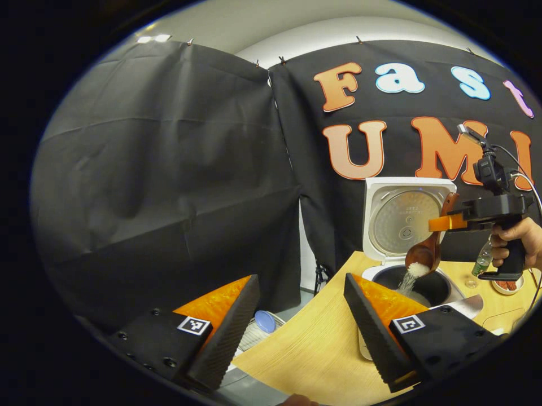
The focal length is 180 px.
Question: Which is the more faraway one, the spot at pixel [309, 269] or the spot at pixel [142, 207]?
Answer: the spot at pixel [309, 269]

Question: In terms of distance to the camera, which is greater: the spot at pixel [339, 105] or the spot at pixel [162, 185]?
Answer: the spot at pixel [339, 105]

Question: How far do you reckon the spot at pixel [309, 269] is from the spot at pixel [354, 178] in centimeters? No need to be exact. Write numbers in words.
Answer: eighty-nine centimetres

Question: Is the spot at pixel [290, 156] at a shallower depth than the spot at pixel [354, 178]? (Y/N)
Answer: N

